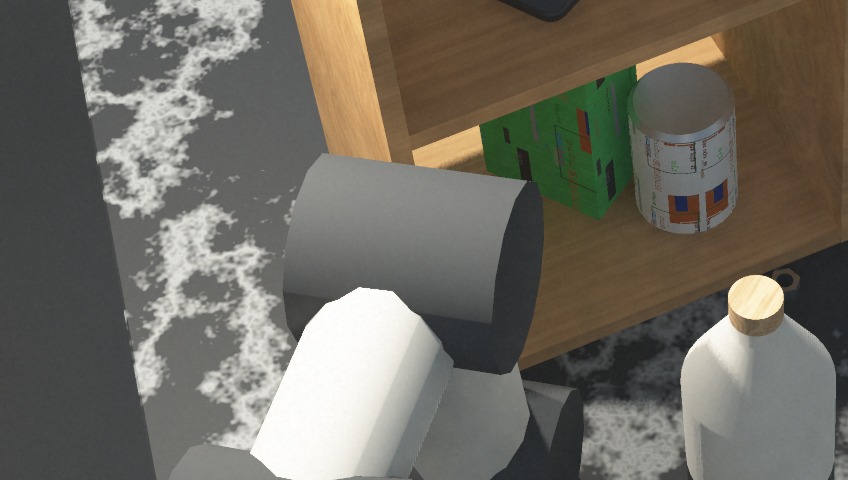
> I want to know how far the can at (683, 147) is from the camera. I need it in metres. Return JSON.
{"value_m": 1.58}
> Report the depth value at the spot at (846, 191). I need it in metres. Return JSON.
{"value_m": 1.61}
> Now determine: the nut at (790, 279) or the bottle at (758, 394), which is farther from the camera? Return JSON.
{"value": "nut"}
